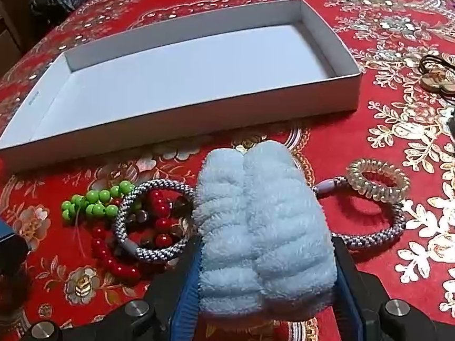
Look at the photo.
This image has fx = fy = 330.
the fluffy blue scrunchie near (265, 238) camera range	103 millimetres
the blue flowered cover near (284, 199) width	not visible
